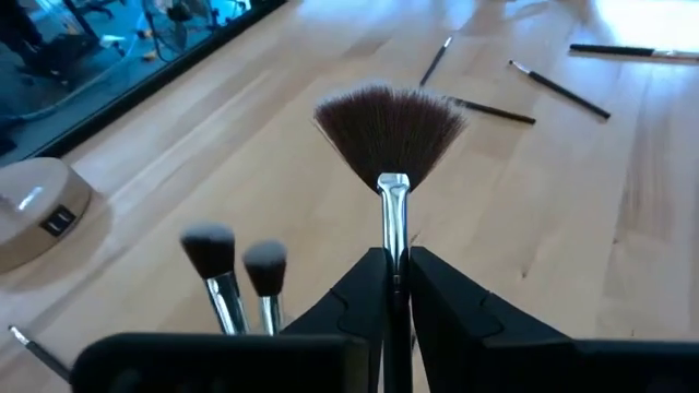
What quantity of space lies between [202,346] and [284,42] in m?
0.644

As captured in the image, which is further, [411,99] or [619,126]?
[619,126]

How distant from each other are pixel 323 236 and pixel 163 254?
0.157 m

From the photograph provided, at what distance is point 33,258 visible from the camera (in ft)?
1.180

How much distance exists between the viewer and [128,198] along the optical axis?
0.399 meters

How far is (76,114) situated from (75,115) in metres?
0.014

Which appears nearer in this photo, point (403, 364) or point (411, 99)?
point (403, 364)

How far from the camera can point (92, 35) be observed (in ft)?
9.678

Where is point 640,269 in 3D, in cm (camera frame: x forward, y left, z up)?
(25.3, -20.7, -5.0)

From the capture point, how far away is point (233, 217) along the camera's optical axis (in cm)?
35.3

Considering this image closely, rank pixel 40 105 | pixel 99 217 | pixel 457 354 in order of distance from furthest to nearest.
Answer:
pixel 40 105
pixel 99 217
pixel 457 354

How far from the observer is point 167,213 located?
0.372 metres

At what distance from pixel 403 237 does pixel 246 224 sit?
269 millimetres

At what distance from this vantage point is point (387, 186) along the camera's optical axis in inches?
4.26

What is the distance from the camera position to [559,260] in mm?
267

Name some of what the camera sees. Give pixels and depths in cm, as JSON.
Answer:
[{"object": "standing brushes", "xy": [210, 255], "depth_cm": 16.4}, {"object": "fan brush", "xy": [390, 124], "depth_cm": 11.5}]

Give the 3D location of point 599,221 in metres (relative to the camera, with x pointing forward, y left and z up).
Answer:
(0.283, -0.198, -0.017)

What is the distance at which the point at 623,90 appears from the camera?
1.252ft
